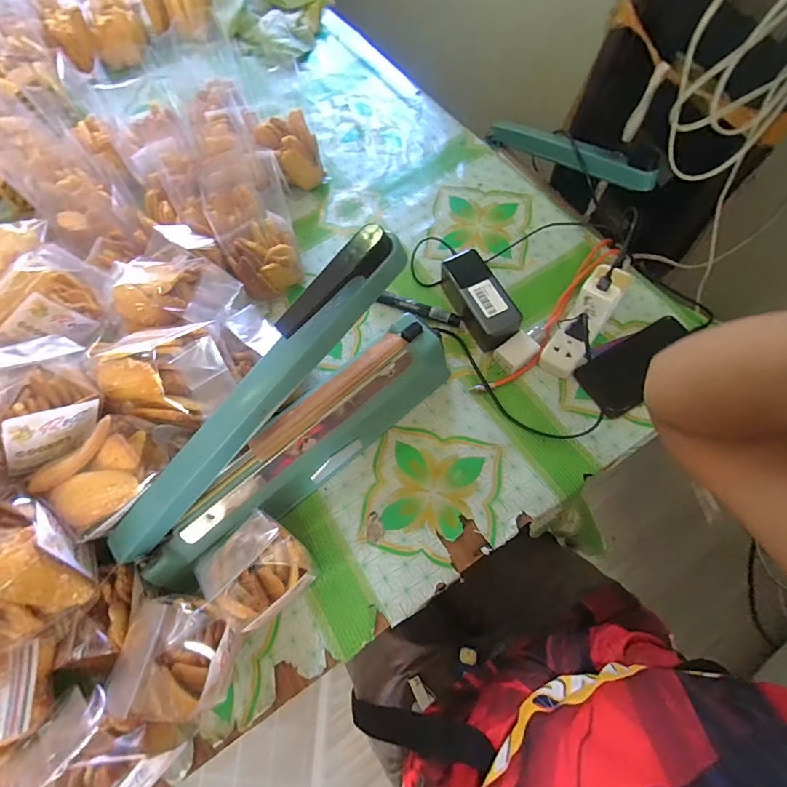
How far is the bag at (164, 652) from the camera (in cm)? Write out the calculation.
Endpoints: (111, 671), (232, 671)
Real size ≈ 10.0 cm
Apparent size = 232 - 111 = 121 px
Focal length ≈ 420 px
Distance from the camera = focal length · real size / apparent size = 420 · 10.0 / 121 = 34.7 cm
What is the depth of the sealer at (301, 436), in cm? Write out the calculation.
Endpoints: (401, 243), (116, 561)
Real size ≈ 40.6 cm
Apparent size = √((401 - 116)² + (561 - 243)²) = 427 px
Distance from the camera = focal length · real size / apparent size = 420 · 40.6 / 427 = 39.9 cm
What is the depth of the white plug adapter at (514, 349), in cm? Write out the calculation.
Endpoints: (500, 365), (533, 338)
Real size ≈ 5.5 cm
Apparent size = √((533 - 500)² + (365 - 338)²) = 43 px
Distance from the camera = focal length · real size / apparent size = 420 · 5.5 / 43 = 53.7 cm
